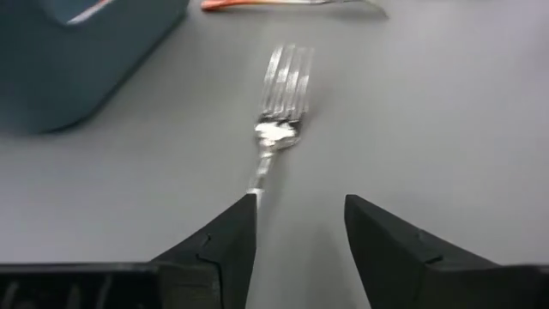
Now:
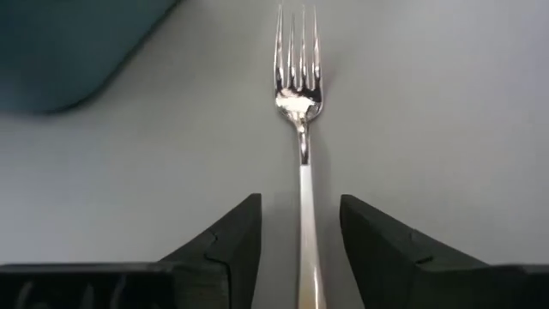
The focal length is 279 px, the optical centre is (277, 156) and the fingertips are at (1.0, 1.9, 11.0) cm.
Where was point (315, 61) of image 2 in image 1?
[302, 95]
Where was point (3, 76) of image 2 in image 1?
[5, 99]
